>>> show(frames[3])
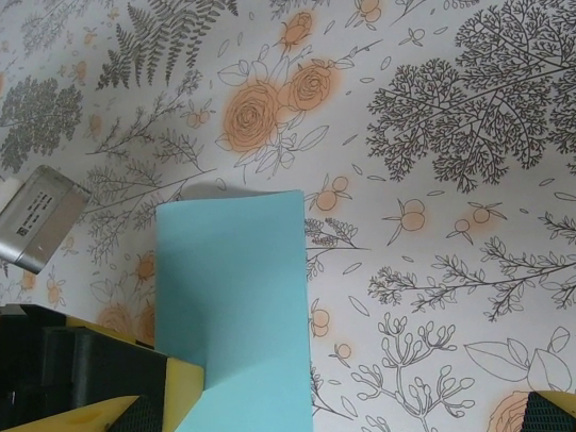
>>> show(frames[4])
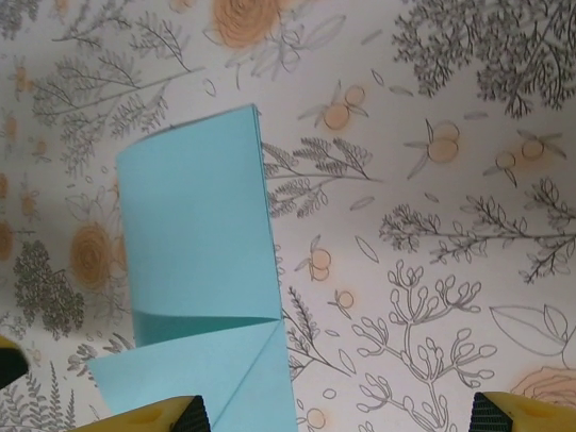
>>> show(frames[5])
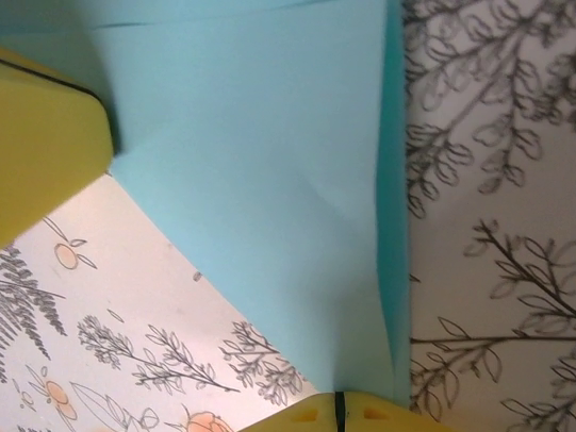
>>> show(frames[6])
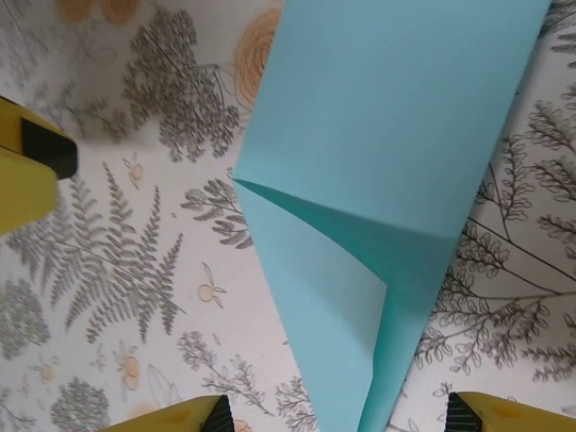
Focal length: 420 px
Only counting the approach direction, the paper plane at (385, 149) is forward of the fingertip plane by eight centimetres.
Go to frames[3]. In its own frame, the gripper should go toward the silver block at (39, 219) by twelve centimetres left and one centimetre up.
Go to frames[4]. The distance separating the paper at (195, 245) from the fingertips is fourteen centimetres.
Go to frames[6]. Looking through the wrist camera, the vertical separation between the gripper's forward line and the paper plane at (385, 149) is four centimetres up.
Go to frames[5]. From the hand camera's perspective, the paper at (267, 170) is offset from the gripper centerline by five centimetres up.
